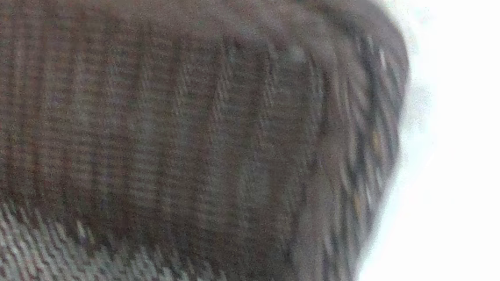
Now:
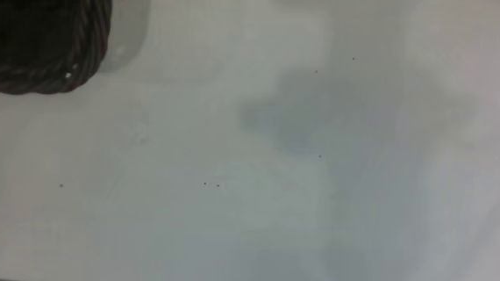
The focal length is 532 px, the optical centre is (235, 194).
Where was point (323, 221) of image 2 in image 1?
out of view
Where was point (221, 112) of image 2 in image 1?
out of view
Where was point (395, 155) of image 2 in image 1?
out of view
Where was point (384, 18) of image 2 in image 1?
out of view
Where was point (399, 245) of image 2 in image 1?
out of view
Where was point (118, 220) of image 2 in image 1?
out of view
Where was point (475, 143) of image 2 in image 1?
out of view
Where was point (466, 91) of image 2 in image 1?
out of view
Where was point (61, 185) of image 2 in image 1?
out of view
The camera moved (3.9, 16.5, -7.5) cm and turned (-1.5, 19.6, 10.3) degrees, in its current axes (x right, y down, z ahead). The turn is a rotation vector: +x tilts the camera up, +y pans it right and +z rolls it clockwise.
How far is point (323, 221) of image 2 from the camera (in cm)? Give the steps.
Same point in image 1: out of view, so can't triangulate
Depth: about 40.8 cm
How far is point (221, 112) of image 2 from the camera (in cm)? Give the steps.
Same point in image 1: out of view, so can't triangulate
Depth: about 38.4 cm
